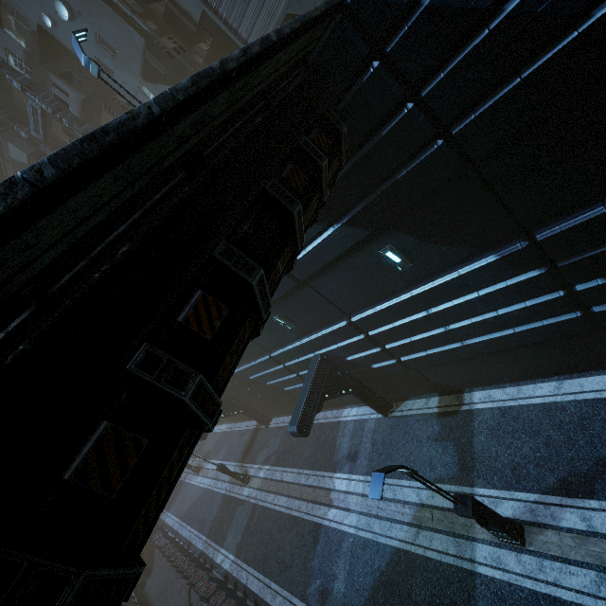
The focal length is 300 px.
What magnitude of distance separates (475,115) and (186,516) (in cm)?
3264

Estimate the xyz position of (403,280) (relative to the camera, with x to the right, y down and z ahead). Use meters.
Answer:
(3.07, -0.68, 9.23)

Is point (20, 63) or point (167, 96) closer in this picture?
point (167, 96)

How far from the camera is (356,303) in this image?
1073 centimetres

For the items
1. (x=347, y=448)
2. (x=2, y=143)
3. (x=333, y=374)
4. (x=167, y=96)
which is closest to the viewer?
(x=167, y=96)

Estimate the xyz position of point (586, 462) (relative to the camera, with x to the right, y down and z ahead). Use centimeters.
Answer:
(790, 444, 844)

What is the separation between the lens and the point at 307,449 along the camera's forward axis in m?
18.5

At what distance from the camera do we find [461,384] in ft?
40.9

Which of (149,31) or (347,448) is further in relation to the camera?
(149,31)

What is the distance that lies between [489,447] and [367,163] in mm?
10362

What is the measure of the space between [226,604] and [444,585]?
12.1 m

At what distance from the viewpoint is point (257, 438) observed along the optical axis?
24.3 meters

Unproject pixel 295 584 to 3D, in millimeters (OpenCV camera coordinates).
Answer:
(-315, 12485, 13430)

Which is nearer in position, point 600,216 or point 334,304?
point 600,216

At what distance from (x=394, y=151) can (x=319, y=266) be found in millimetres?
4078

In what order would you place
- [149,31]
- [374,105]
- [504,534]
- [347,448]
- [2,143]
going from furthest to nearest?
[2,143] > [149,31] > [347,448] > [504,534] > [374,105]

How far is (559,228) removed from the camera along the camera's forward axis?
6.50 meters

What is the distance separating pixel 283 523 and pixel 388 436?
7.79m

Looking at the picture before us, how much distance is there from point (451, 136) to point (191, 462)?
121 feet

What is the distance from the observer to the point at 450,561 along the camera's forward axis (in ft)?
31.2

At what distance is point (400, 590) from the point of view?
1014cm

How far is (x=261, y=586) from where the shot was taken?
14.9 meters

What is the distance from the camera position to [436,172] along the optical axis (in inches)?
252
